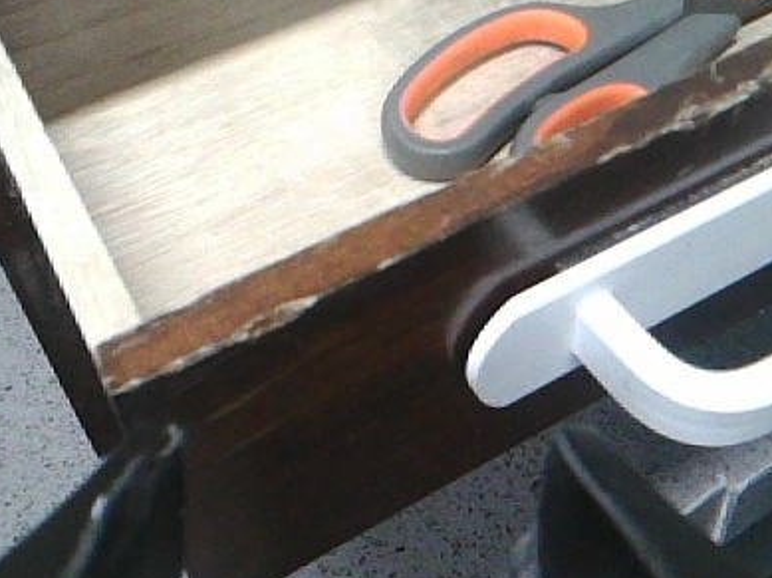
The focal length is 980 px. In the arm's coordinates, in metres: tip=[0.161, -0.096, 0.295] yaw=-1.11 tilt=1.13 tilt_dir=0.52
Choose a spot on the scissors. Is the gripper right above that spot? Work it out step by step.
Scissors: at (620, 50)
Where the gripper would land: below the image
Offset right in the image: about 0.066 m
Offset up in the image: about 0.166 m
Image right, in the arm's axes = (cos(yaw), sin(yaw)) = (cos(-1.11), sin(-1.11)) = (0.445, -0.896)
Image up, in the arm's axes = (-sin(yaw), cos(yaw)) = (0.896, 0.445)
Move = offset right * image right + offset up * image up = 0.066 * (0.445, -0.896) + 0.166 * (0.896, 0.445) = (0.178, 0.015) m
New position = tip + move = (0.161, -0.096) + (0.178, 0.015) = (0.339, -0.081) m
Length of the move = sqrt(0.178^2 + 0.015^2) = 0.179 m
Lined up (within 0.02 m)? 0.179 >= 0.02, so no
